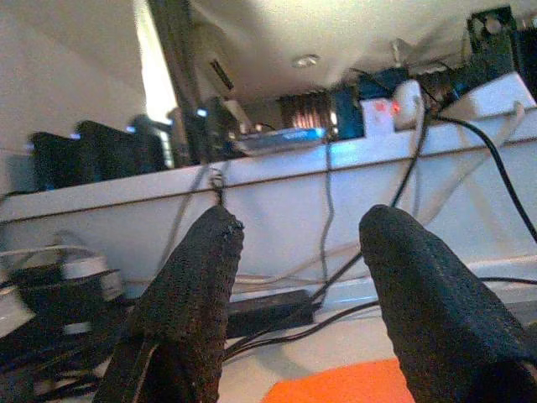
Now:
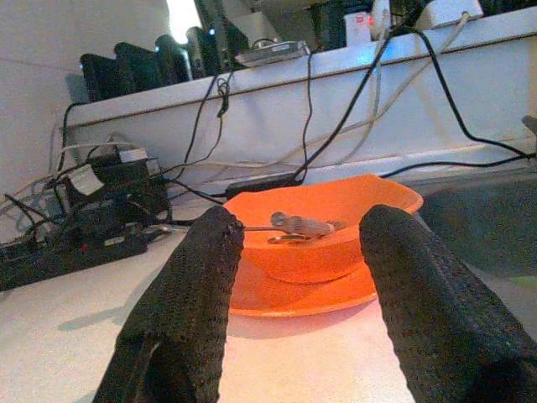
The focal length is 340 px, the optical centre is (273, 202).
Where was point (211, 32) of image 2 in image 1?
[201, 113]
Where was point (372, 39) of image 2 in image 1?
[396, 130]
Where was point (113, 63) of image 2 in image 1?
[73, 144]
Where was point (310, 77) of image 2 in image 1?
[329, 170]
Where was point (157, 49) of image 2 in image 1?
[131, 130]
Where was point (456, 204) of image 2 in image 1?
out of view
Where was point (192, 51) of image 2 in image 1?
[176, 134]
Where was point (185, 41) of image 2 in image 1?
[167, 122]
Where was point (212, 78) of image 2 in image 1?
[202, 167]
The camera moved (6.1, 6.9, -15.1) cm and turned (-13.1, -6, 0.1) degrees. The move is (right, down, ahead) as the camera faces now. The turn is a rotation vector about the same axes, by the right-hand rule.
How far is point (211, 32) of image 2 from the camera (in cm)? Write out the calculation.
In image 1: (201, 113)
Lens distortion: small
With the camera's turn undone = (201, 113) rotated by (13.1, 6, -0.1) degrees = (233, 26)
Disparity in x = 233 - 211 = 22 px
Pixels from centre = 233 - 273 = -40 px
Depth = (focal length * move right - pixels from centre * move ahead) / disparity = (340 * 6.1 - (-40) * (-15.1)) / 22 = (2074 - 604) / 22 = 1470 / 22 = 66.8 cm
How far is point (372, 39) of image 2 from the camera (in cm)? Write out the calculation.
In image 1: (396, 130)
Lens distortion: small
With the camera's turn undone = (396, 130) rotated by (13.1, 6, -0.1) degrees = (450, 37)
Disparity in x = 450 - 372 = 78 px
Pixels from centre = 450 - 273 = 177 px
Depth = (focal length * move right - pixels from centre * move ahead) / disparity = (340 * 6.1 - 177 * (-15.1)) / 78 = (2074 - (-2672.7)) / 78 = 4746.7 / 78 = 60.9 cm
